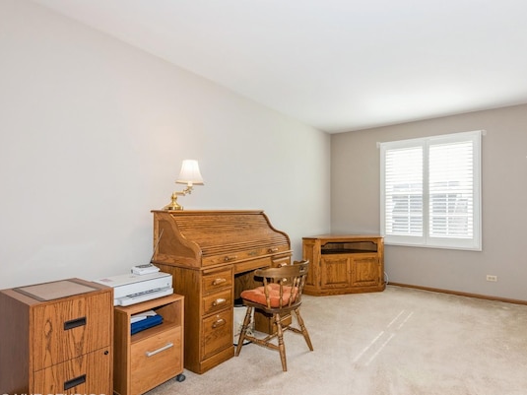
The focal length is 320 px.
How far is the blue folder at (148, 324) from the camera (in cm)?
234.8
